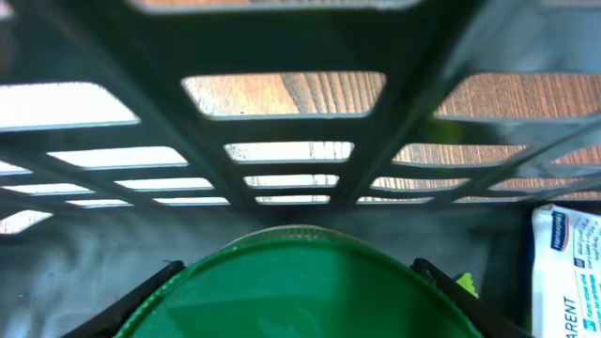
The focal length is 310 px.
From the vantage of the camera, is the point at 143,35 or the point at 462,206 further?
the point at 462,206

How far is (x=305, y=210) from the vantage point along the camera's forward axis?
0.414 ft

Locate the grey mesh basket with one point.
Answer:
(282, 47)

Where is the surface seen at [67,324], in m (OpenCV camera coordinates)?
(-0.096, 0.064, 0.124)

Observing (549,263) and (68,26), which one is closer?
(68,26)

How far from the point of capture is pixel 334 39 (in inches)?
1.34

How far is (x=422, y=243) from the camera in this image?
0.128 m

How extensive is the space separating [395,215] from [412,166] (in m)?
0.060

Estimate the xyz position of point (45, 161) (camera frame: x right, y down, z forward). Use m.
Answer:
(-0.054, -0.002, 0.064)

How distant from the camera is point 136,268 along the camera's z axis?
128 mm

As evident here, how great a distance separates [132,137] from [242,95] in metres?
0.106

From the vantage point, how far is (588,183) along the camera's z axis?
0.087m

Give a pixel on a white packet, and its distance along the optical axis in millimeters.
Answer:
(568, 272), 101 millimeters

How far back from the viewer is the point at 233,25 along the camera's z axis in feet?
0.103

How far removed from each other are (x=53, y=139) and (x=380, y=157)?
64 millimetres

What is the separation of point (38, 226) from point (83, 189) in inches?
1.87

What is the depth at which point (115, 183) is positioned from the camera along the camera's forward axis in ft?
0.274

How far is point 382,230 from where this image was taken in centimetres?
12.9

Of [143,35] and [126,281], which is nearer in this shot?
[143,35]
